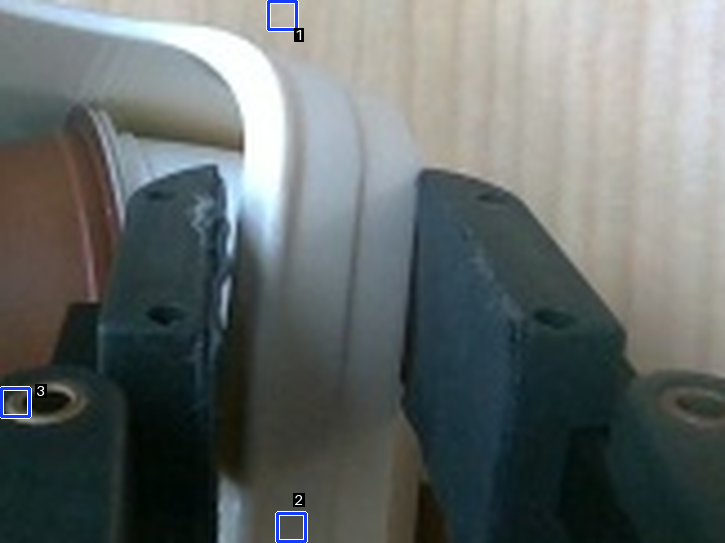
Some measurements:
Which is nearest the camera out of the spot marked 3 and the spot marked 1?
spot marked 3

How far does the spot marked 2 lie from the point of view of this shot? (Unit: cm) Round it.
10

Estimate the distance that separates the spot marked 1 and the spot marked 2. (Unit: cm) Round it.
15

